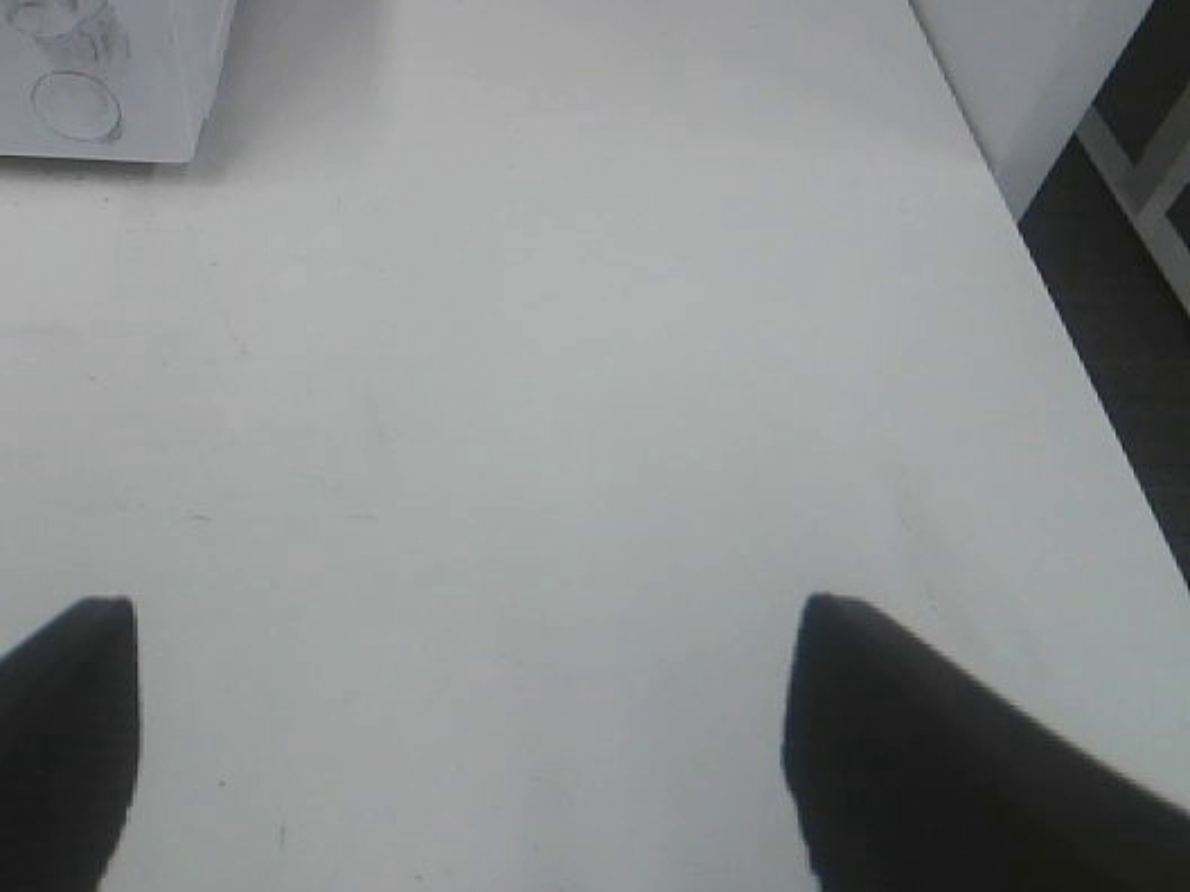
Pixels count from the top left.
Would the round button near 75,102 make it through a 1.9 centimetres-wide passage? no
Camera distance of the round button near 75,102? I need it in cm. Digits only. 48.1
